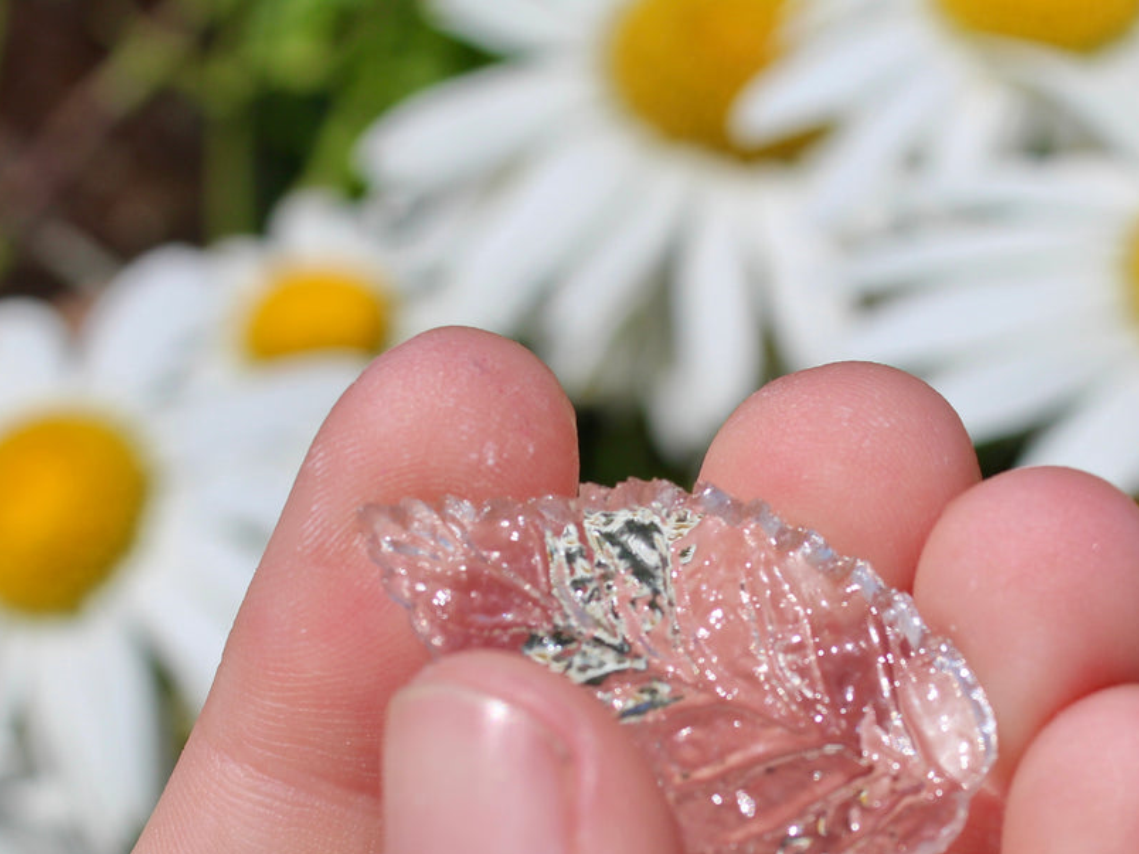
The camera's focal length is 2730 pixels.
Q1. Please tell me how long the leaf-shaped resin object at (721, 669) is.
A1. roughly 0.046 m

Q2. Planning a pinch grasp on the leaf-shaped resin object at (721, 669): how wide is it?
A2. roughly 0.019 m

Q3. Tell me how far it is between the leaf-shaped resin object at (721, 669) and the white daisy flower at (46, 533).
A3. roughly 0.108 m

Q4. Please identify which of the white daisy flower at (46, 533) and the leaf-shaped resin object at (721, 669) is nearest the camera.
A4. the leaf-shaped resin object

